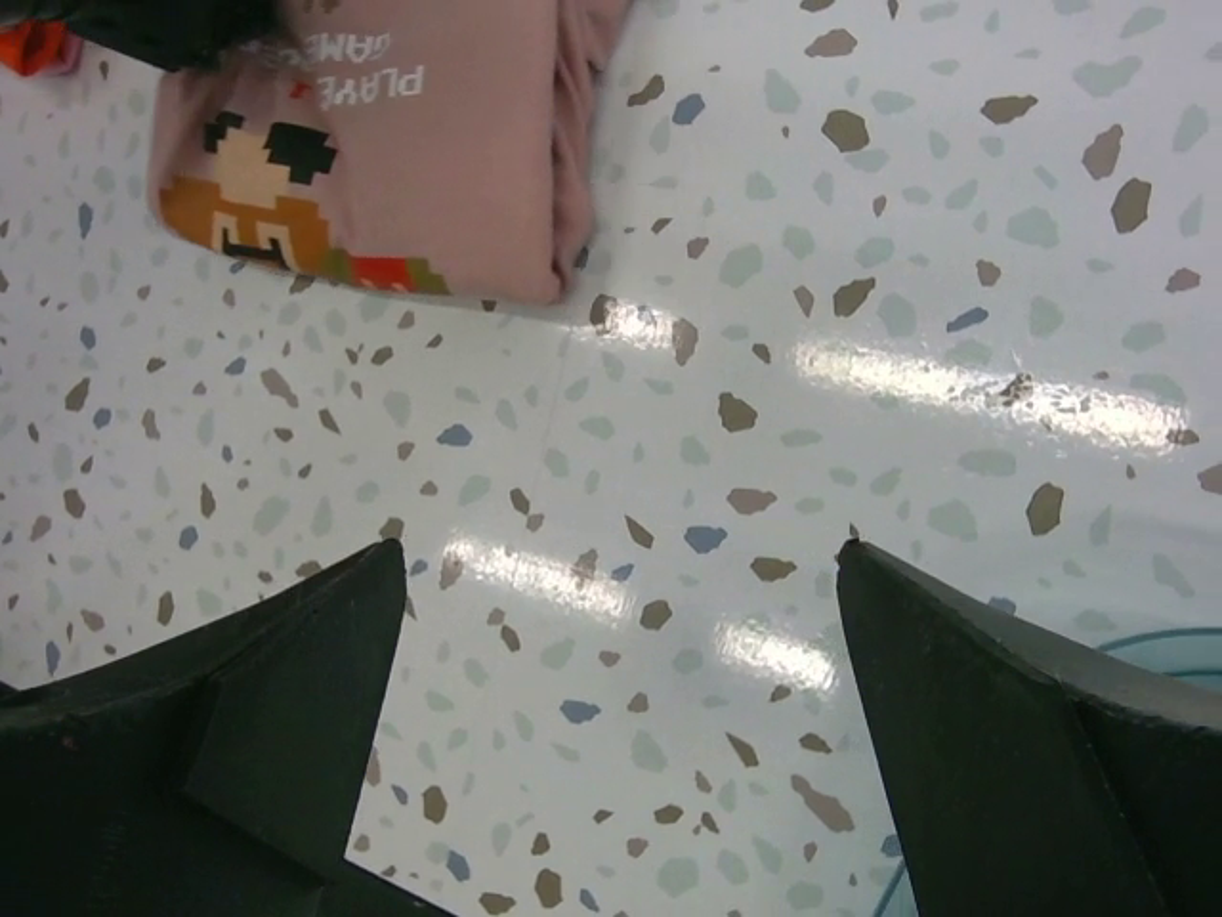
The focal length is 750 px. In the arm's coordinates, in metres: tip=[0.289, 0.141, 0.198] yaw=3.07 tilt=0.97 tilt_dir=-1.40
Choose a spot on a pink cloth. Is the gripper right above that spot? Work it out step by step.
Pink cloth: at (401, 148)
Spot straight below the gripper: (766, 535)
Offset right in the picture ≈ -0.154 m
Offset up in the picture ≈ 0.174 m
Picture right, in the arm's axes = (cos(yaw), sin(yaw)) = (cos(3.07), sin(3.07)) = (-0.997, 0.072)
Picture up, in the arm's axes = (-sin(yaw), cos(yaw)) = (-0.072, -0.997)
Move = offset right × picture right + offset up × picture up = -0.154 × (-0.997, 0.072) + 0.174 × (-0.072, -0.997) = (0.141, -0.185) m
Target = tip + move = (0.289, 0.141) + (0.141, -0.185) = (0.430, -0.044) m
Length of the move = √(0.141² + (-0.185)²) = 0.233 m
Lined up (within 0.02 m)? 0.233 ≥ 0.02, so no
